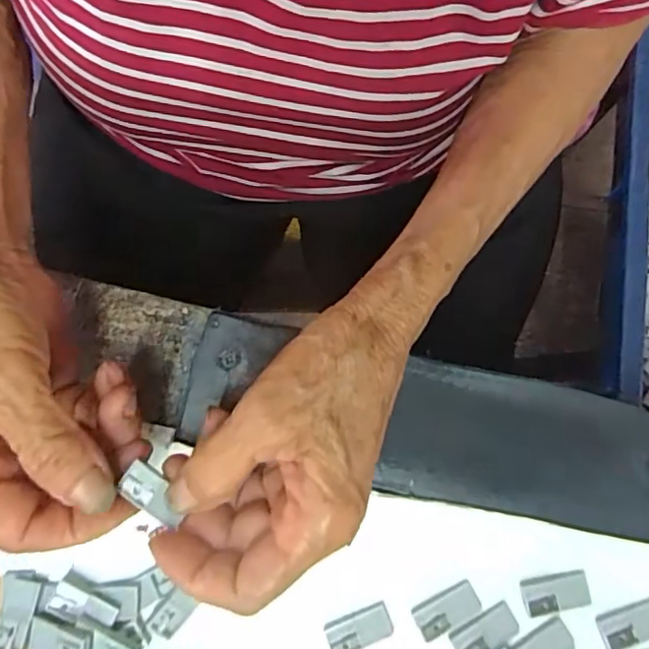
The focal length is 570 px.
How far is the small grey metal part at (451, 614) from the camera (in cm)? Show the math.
Edges: (417, 626), (476, 594)
Actual span ≈ 2.8 cm
Span in the image = √((476 − 417)² + (626 − 594)²) = 67 px
Depth = focal length × actual span ÷ span in the image = 570 × 2.8 ÷ 67 = 23.8 cm
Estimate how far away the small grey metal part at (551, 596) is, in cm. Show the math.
Edges: (522, 599), (587, 584)
Actual span ≈ 2.8 cm
Span in the image = √((587 − 522)² + (599 − 584)²) = 67 px
Depth = focal length × actual span ÷ span in the image = 570 × 2.8 ÷ 67 = 23.8 cm
